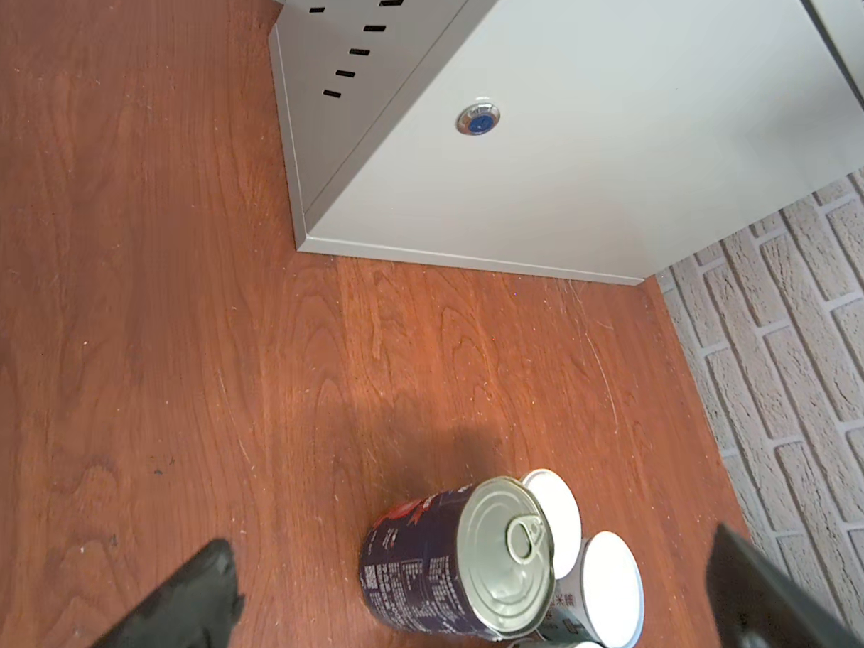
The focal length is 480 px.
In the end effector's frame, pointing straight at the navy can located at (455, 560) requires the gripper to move down.
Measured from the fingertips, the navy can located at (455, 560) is 0.172 m away.
